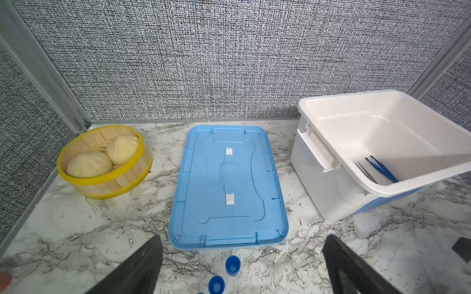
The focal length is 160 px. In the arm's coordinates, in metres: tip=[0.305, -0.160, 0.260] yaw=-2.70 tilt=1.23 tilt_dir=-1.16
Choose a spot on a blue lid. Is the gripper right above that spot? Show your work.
Blue lid: at (229, 183)
Spot straight below the gripper: (232, 276)
Error right in the picture: about -0.005 m
Error up in the picture: about 0.199 m
Picture right, in the arm's axes = (cos(yaw), sin(yaw)) = (cos(-2.70), sin(-2.70)) = (-0.904, -0.427)
Picture up, in the arm's axes = (-sin(yaw), cos(yaw)) = (0.427, -0.904)
Move = error right * picture right + error up * picture up = -0.005 * (-0.904, -0.427) + 0.199 * (0.427, -0.904) = (0.089, -0.178) m
Goal = tip + move = (0.305, -0.160) + (0.089, -0.178) = (0.394, -0.338) m
Length of the move = sqrt(0.089^2 + (-0.178)^2) = 0.199 m
Lined up (within 0.02 m)? 0.199 >= 0.02, so no
